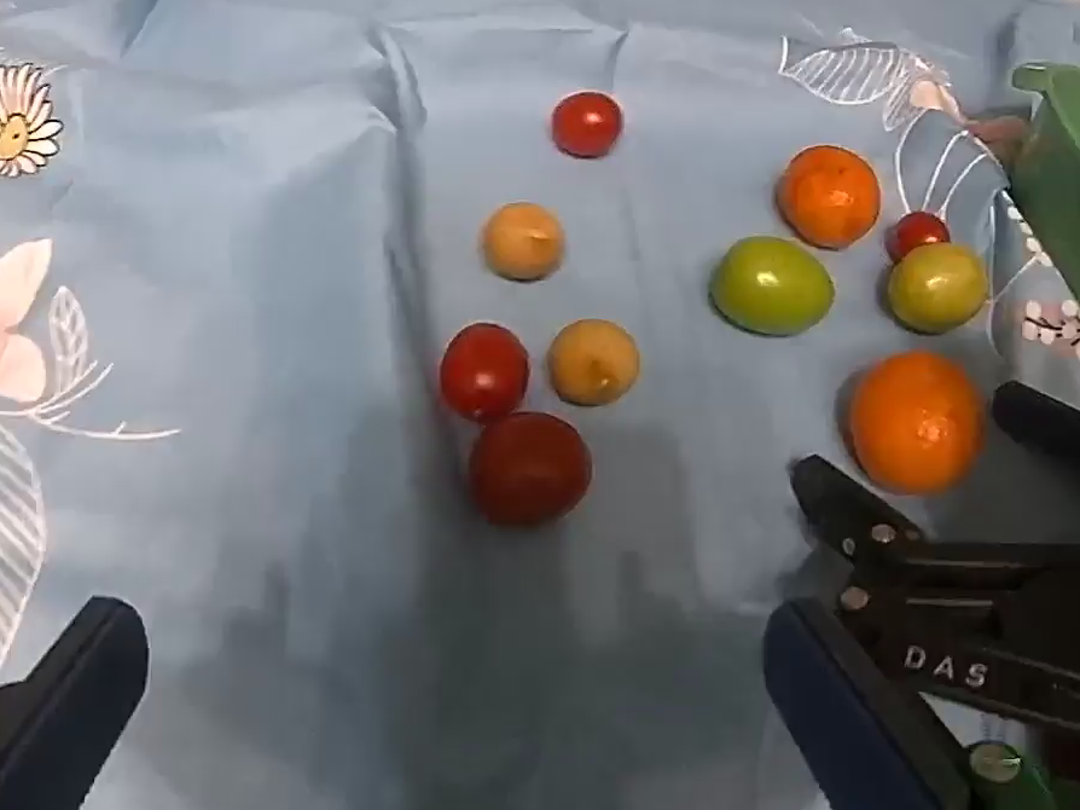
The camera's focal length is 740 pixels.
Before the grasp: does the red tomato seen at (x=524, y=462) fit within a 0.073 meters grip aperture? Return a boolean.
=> true
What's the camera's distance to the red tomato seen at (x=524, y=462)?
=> 18.8 centimeters
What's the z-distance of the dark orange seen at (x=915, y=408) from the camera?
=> 19.3 centimeters
